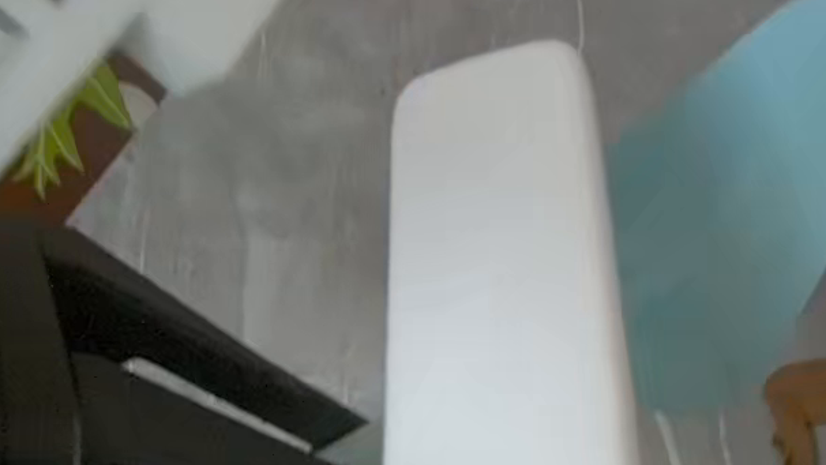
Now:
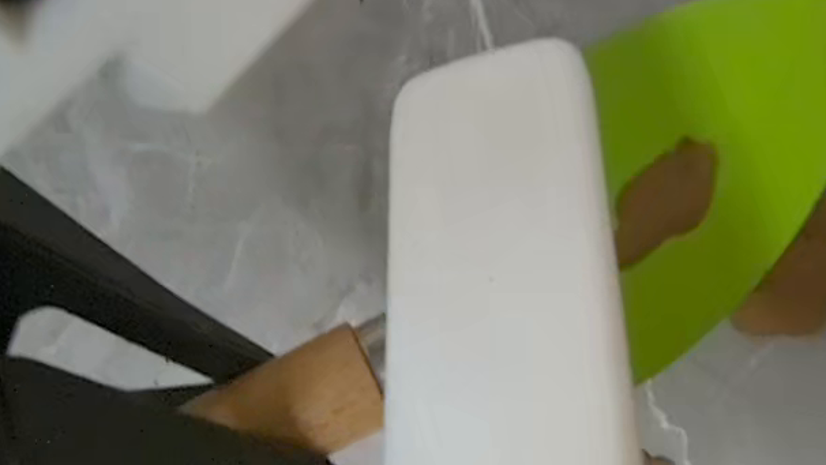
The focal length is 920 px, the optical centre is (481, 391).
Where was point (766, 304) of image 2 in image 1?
out of view
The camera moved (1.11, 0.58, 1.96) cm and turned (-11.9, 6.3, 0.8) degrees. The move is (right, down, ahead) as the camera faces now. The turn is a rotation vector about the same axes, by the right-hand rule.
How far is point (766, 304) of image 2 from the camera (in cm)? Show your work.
Match in image 1: out of view, so can't triangulate
Depth by eye ≈ 28.2 cm
